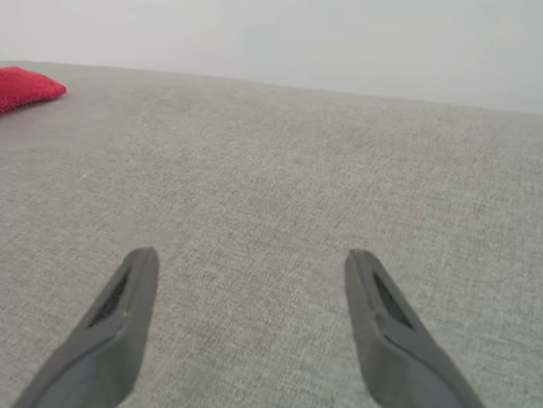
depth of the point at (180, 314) I'd estimate 16 cm.
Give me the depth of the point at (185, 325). Estimated at 16 cm.
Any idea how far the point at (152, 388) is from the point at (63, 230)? 10 cm or so.
